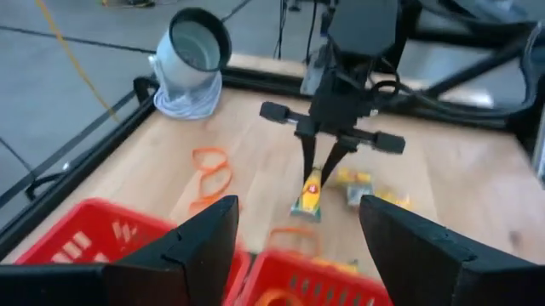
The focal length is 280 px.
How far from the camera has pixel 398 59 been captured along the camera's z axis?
0.891 m

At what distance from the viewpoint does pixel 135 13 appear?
3493 millimetres

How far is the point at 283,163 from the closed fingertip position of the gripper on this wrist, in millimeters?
358

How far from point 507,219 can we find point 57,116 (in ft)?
8.125

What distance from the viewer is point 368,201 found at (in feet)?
0.328

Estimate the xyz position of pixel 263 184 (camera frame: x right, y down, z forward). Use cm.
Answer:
(-1.8, 4.6, 43.3)

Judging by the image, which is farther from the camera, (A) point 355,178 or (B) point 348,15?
(A) point 355,178

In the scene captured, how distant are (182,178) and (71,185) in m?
0.161

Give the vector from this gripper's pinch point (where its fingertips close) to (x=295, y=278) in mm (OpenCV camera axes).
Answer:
(1, 48, 41)

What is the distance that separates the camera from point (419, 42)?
847 mm

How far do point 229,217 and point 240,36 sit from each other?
3.199 metres

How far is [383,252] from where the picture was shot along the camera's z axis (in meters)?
0.088

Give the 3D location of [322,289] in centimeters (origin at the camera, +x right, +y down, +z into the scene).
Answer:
(2.6, 7.3, 14.9)

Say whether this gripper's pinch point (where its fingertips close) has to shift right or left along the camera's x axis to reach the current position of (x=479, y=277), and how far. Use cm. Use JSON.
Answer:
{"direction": "right", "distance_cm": 2.9}

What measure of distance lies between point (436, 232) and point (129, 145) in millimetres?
514

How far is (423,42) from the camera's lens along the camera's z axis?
2.763 feet

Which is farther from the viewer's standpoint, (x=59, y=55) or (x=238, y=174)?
(x=59, y=55)

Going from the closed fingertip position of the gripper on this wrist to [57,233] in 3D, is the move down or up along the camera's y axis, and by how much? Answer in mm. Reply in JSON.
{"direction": "down", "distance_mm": 25}

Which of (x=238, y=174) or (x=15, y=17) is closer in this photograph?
(x=238, y=174)

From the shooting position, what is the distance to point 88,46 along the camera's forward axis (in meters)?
2.772

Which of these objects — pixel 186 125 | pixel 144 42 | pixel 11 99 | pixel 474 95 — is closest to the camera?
pixel 186 125

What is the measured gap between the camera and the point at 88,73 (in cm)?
239.9

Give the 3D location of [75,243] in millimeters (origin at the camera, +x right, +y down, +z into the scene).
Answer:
(-120, 53, 164)

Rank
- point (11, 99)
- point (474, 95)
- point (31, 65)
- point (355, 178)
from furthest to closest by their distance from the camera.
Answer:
point (31, 65)
point (11, 99)
point (474, 95)
point (355, 178)

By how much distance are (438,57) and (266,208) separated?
80.3cm

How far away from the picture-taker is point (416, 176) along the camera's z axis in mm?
456

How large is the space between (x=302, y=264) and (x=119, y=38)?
11.487 feet
